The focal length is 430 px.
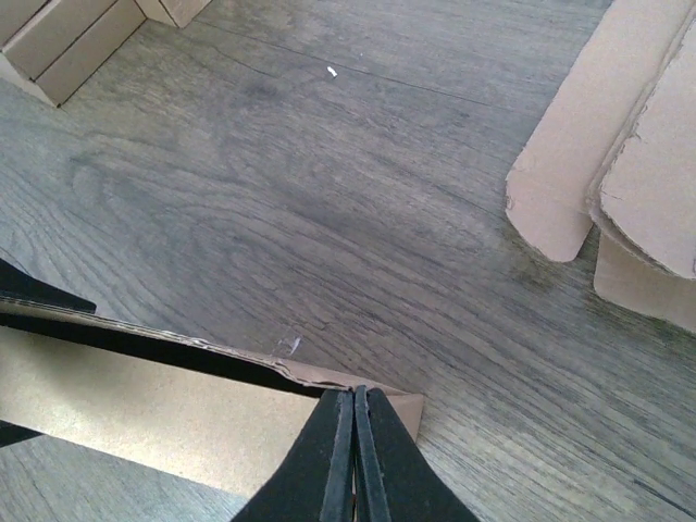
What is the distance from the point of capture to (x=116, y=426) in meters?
0.128

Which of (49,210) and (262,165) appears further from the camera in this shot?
(49,210)

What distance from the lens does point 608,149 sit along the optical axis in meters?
0.268

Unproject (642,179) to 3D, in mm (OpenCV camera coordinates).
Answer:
(174, -47, 246)

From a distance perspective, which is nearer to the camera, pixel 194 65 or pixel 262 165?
pixel 262 165

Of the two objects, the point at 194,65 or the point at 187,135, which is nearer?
the point at 187,135

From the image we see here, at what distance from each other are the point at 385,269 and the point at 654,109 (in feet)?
0.642

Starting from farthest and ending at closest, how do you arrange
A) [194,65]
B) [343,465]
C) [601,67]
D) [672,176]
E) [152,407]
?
[194,65] → [601,67] → [672,176] → [152,407] → [343,465]

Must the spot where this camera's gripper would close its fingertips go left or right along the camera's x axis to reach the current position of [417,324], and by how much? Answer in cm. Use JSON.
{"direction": "right", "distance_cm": 4.1}

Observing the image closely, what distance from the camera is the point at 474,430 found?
225 millimetres

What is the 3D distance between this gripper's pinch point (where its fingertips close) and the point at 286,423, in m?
0.024

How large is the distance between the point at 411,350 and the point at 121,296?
217 millimetres

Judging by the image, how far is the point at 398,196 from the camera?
29.5cm

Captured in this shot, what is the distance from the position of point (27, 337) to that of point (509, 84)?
326mm

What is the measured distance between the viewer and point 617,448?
20.7 cm

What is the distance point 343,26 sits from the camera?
0.381 m

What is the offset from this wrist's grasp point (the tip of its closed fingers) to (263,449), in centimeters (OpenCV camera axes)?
(-2.3, 1.5, 1.6)

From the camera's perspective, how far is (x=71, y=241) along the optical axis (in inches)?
13.72

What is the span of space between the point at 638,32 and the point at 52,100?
517 mm

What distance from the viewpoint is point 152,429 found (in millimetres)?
124

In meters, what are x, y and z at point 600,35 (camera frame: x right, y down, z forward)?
(0.187, -0.165, 0.307)

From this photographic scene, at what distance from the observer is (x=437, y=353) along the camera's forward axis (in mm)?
245

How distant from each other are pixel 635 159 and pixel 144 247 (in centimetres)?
34.3

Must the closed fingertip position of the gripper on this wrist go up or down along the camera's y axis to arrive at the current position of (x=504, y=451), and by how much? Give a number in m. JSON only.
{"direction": "down", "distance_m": 0.064}

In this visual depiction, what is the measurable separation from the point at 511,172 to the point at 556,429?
15.6cm

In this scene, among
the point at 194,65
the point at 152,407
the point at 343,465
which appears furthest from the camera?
the point at 194,65

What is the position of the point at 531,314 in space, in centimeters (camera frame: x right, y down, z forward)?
(10.6, 3.1, 24.2)
